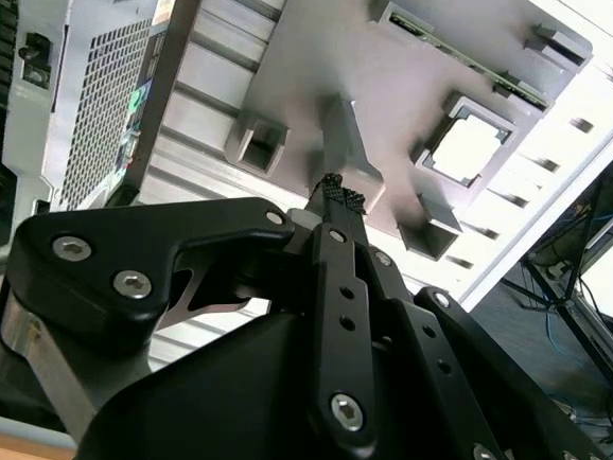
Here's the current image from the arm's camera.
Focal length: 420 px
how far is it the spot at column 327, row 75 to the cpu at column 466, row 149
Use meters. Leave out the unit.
0.124

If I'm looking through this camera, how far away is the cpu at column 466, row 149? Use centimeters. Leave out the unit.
33.5

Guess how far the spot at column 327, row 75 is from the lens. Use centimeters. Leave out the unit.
32.0

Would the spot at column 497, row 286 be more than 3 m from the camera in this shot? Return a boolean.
False

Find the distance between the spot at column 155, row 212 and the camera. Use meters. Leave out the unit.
0.093

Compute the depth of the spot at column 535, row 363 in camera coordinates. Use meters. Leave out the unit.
1.694

